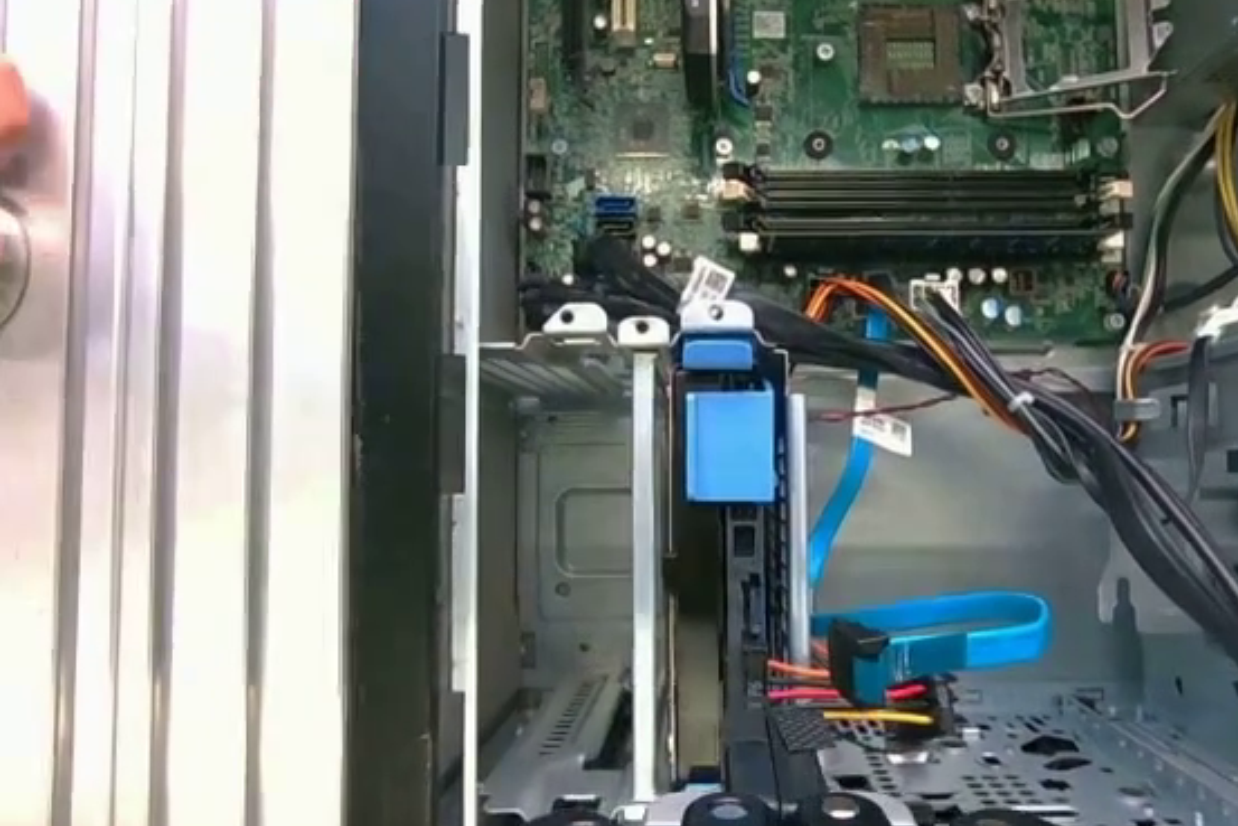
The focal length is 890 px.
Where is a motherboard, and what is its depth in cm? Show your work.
Position in the image: (809, 72)
Endpoints: (527, 92), (1118, 104)
Size in pixels = √((1118 - 527)² + (104 - 92)²) = 591 px
True size ≈ 23.7 cm
Distance = focal length × true size / size in pixels = 890 × 23.7 / 591 = 35.7 cm
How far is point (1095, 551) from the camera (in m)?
0.37
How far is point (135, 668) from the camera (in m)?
0.37
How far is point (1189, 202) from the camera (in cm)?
37.0
